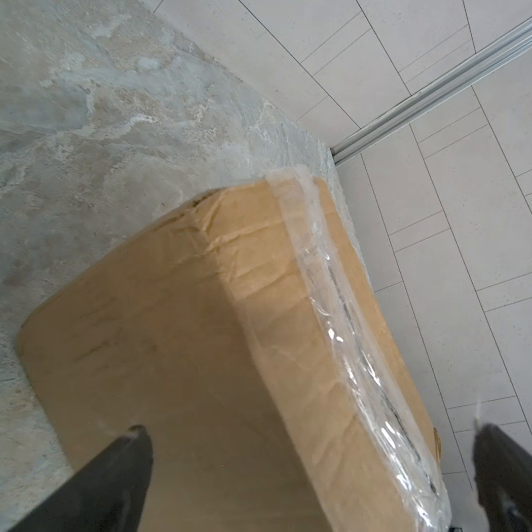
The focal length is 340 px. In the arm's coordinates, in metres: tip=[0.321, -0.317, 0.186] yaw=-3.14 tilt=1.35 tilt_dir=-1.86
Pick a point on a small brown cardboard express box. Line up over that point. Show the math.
Small brown cardboard express box: pixel (218, 336)
Where the gripper would land: (30, 510)
Gap right in the image ≈ -0.013 m (measured parallel to the ground, though from here the point appears right of the landing spot)
Gap up in the image ≈ 0.036 m
Image right, in the arm's axes = (cos(yaw), sin(yaw)) = (cos(-3.14), sin(-3.14)) = (-1.000, -0.002)
Image up, in the arm's axes = (-sin(yaw), cos(yaw)) = (0.002, -1.000)
Move = gap right × image right + gap up × image up = -0.013 × (-1.000, -0.002) + 0.036 × (0.002, -1.000) = (0.013, -0.036) m
Target = tip + move = (0.321, -0.317) + (0.013, -0.036) = (0.334, -0.353) m
Distance to move = √(0.013² + (-0.036)²) = 0.038 m
Lined up before moving (within 0.02 m)? 0.038 ≥ 0.02, so no
